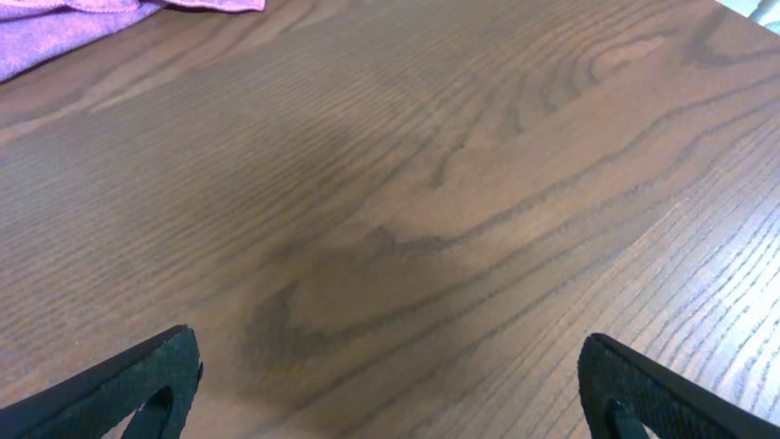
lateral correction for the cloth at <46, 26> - left
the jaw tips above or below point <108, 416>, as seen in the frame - above
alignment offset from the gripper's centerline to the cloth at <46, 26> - left by 236 mm, up by 79 mm
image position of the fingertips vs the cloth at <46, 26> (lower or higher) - lower
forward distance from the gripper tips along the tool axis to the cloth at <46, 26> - 227 mm
